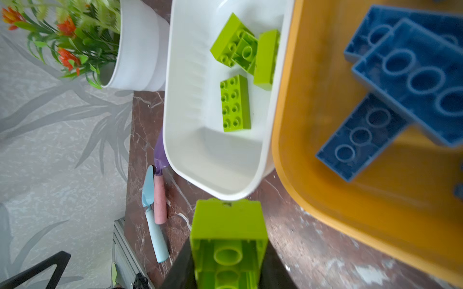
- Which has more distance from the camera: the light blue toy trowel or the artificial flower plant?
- The light blue toy trowel
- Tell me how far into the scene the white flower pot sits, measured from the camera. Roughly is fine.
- About 224 mm
